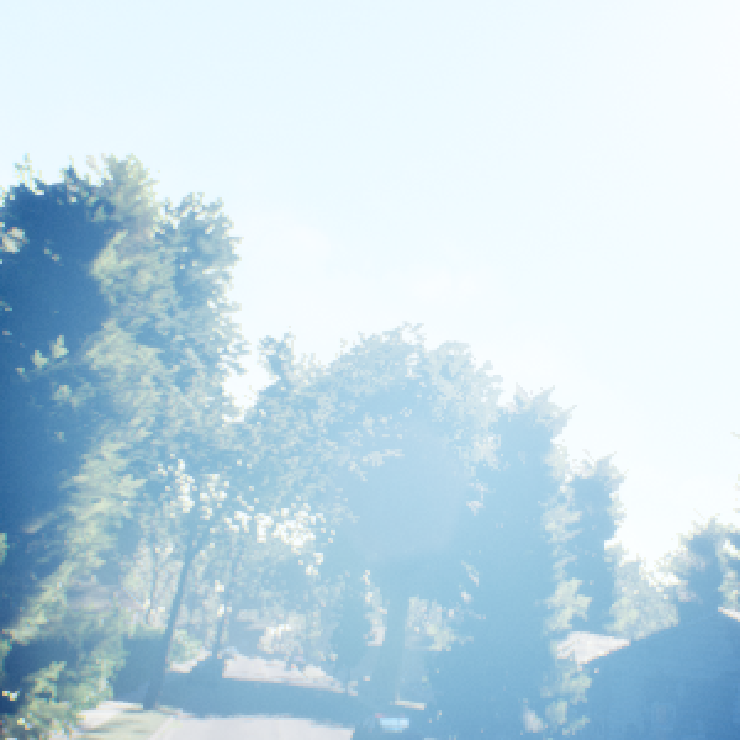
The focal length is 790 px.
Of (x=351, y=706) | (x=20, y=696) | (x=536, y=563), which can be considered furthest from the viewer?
(x=351, y=706)

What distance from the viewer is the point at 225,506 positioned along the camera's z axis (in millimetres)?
36007

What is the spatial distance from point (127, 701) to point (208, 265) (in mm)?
22794

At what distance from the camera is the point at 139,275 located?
936 inches

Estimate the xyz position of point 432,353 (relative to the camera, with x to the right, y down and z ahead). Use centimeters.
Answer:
(571, -112, 6657)

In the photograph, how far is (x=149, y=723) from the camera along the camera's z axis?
31.3 metres

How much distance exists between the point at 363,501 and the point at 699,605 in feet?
90.3

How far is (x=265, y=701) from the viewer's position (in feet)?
161

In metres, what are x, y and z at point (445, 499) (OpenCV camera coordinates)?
(6.65, 11.04, 65.51)

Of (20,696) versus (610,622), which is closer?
(20,696)

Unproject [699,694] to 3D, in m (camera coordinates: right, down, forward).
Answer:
(10.92, 10.81, 24.43)

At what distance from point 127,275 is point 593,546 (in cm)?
4596

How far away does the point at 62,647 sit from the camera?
20694mm

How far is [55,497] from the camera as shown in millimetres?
20923

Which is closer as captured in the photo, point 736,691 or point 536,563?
point 736,691

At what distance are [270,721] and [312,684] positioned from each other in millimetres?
37839

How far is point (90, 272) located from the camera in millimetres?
22432

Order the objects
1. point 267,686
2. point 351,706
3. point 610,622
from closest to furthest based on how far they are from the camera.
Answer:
point 351,706, point 610,622, point 267,686

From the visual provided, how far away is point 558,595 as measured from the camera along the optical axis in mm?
32007

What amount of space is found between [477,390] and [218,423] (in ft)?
89.6

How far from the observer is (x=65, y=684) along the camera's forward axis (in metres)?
19.6

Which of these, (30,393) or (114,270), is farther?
(114,270)

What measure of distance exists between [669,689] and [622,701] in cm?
228
